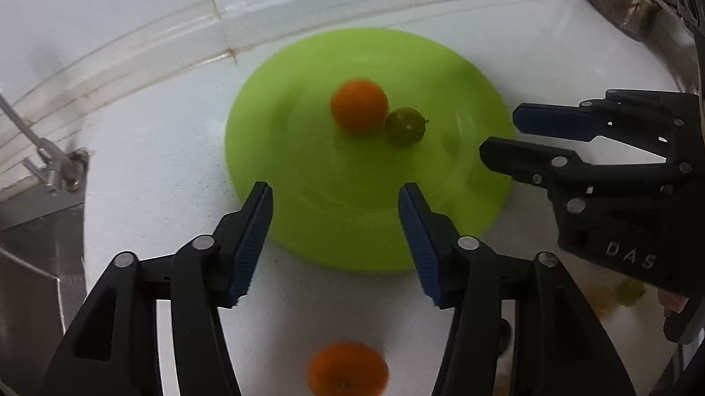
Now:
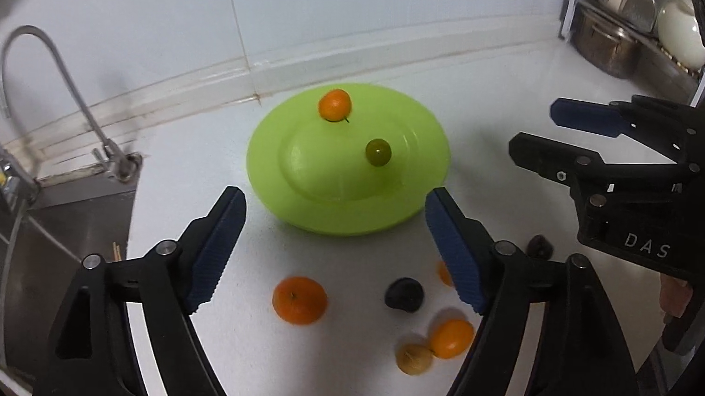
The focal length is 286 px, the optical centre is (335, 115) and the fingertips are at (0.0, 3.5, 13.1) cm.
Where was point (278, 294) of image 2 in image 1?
[316, 370]
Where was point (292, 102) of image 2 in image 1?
[280, 59]
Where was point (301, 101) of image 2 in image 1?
[294, 58]
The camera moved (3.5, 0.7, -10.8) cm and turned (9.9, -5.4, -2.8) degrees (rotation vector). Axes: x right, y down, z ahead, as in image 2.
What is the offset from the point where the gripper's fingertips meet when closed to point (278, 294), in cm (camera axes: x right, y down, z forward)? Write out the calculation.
Same point in image 1: (316, 370)
Lens distortion: too large to triangulate
Depth by eye: about 17.7 cm
Right of the camera: about -4.2 cm
Down from the camera: about 13.1 cm
Offset = (right, down, depth) - fingertips = (-4.2, 13.1, 17.7) - (0.0, 3.5, 13.1) = (-4.2, 9.6, 4.6) cm
Between the fingers? no
